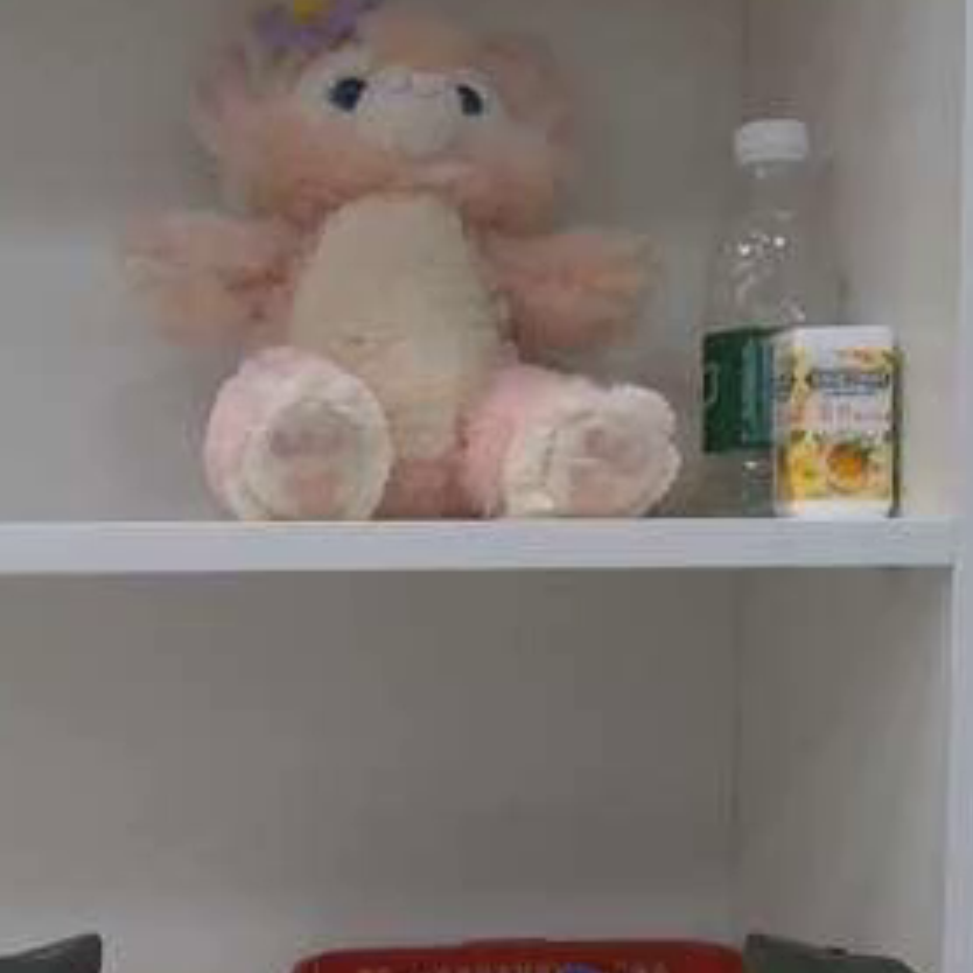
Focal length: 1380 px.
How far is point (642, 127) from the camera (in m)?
0.75
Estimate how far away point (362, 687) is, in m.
0.76
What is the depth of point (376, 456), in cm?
54.6
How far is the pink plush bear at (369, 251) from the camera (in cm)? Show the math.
True size ≈ 24.1 cm
Edges: (131, 251), (649, 251)
Apparent size = 649 - 131 = 518 px
Depth = focal length · true size / apparent size = 1380 · 24.1 / 518 = 64.2 cm
